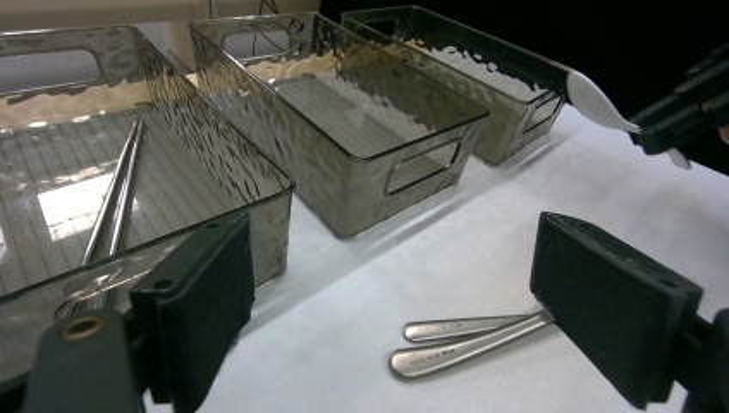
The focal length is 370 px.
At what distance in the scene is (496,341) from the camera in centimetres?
23.8

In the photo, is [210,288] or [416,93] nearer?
[210,288]

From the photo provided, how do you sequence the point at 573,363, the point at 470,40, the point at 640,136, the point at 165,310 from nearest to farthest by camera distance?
1. the point at 165,310
2. the point at 573,363
3. the point at 640,136
4. the point at 470,40

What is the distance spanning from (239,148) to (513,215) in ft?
0.80

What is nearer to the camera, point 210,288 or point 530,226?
point 210,288

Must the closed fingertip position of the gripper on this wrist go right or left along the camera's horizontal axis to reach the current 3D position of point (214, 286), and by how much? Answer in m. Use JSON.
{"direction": "left", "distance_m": 0.041}

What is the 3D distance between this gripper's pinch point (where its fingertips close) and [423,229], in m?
0.20

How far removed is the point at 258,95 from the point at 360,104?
163 millimetres

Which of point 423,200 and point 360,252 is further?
point 423,200

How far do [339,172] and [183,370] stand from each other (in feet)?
0.63

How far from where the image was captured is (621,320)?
7.0 cm

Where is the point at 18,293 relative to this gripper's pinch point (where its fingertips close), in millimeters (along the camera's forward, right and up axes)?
(23, -137, -24)

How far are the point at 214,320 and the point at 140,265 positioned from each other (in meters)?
0.11

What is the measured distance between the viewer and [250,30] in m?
0.41

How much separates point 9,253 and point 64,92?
0.17 m

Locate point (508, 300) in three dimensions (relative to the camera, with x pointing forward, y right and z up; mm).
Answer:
(268, 103, -67)

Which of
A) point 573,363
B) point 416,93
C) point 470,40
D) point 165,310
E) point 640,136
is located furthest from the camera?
point 470,40

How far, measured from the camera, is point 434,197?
342 millimetres

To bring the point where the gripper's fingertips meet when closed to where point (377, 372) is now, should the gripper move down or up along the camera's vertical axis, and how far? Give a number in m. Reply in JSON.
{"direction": "down", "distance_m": 0.088}

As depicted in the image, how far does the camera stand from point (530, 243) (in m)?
0.32

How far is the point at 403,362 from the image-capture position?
21.9cm

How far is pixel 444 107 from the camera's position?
35.0 cm

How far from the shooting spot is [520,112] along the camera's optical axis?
1.159 ft

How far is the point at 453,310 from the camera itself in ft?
0.83

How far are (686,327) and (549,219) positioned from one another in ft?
0.11

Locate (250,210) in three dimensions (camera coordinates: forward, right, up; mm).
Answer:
(188, -58, -2)

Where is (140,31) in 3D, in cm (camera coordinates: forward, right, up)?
(32.4, -19.6, 15.3)
